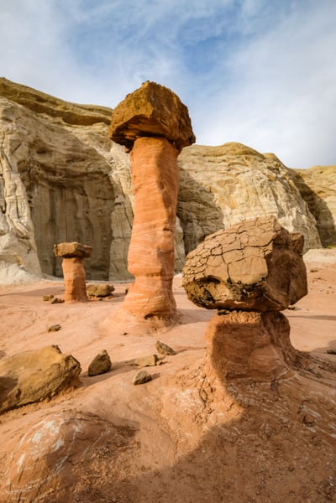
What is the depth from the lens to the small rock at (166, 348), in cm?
332.8
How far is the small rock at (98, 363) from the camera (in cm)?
296.5
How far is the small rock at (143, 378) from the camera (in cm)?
244.7
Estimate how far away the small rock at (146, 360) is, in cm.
296.3
